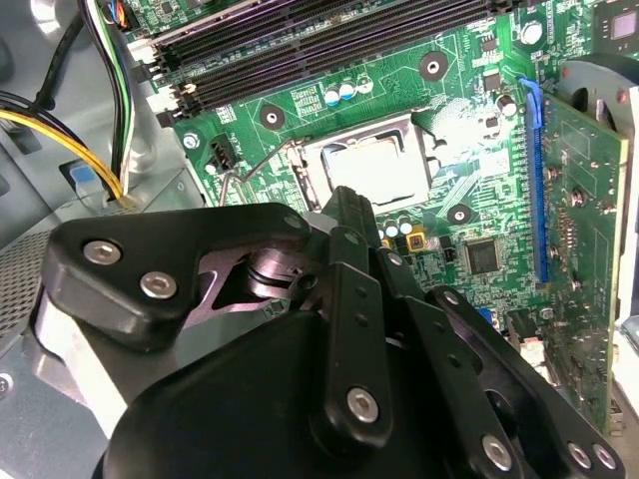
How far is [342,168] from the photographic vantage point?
192 millimetres

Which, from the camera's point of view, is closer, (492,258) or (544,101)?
(544,101)

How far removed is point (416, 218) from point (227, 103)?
11.0 cm

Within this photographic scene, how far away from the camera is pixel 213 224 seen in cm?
9.6

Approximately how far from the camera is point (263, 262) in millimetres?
110

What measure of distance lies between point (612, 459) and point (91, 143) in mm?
250

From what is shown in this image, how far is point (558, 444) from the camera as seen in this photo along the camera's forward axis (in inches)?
3.11

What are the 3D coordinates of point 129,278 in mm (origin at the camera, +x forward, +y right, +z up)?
(71, -34, -8)

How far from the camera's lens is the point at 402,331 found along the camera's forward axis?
9.6 centimetres

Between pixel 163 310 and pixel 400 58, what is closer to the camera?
pixel 163 310

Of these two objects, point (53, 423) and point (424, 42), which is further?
point (424, 42)

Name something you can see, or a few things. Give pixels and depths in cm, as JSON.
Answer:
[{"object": "upright card", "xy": [589, 230], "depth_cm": 14.0}, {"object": "cpu", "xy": [384, 168], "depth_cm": 18.9}]

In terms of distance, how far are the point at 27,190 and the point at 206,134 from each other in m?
0.127

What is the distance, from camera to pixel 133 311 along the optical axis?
6.7 centimetres

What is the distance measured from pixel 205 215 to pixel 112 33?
13.4 cm

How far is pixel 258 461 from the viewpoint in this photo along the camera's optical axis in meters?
0.056

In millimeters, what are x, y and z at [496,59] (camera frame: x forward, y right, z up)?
(164, 74, 74)

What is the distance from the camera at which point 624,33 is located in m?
0.153
